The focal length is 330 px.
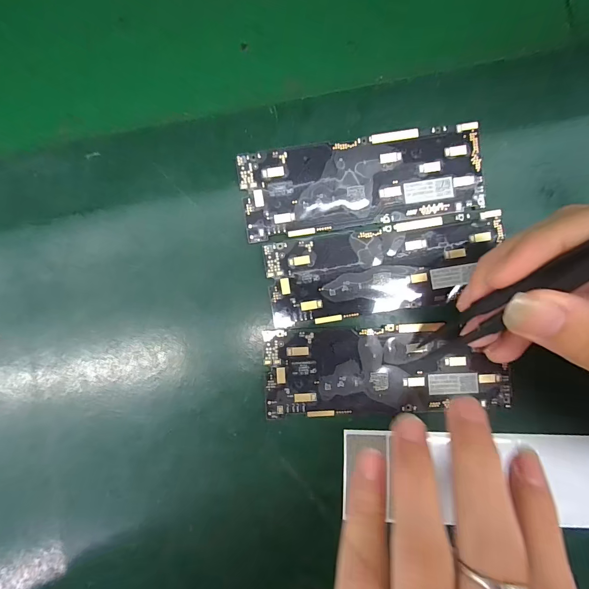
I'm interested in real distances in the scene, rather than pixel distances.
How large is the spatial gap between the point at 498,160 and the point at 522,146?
0.015 m

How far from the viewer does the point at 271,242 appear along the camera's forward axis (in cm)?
17.2

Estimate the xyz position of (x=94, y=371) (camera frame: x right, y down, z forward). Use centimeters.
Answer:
(-10.8, 4.2, 17.6)

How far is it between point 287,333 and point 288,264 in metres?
0.036

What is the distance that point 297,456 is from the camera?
6.61 inches

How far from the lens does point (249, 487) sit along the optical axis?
170 mm

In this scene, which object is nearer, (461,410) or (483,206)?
(461,410)

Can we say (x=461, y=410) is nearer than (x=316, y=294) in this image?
Yes

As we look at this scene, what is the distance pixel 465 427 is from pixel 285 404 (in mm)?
82

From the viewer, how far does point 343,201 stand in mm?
170

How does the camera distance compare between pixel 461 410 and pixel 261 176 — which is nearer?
pixel 461 410

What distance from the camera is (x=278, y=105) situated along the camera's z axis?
172 millimetres

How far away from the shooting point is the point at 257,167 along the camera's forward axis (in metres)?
0.169

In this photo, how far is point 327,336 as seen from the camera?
17.0 centimetres

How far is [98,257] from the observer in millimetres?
175

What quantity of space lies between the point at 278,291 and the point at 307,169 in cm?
6.5

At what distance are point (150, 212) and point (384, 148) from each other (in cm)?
12.7

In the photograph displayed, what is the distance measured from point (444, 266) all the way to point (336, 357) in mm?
73

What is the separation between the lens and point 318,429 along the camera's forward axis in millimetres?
169

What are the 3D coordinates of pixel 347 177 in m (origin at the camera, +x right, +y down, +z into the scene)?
(0.027, -0.061, 0.170)

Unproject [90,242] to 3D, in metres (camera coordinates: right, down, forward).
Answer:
(-0.109, -0.028, 0.174)
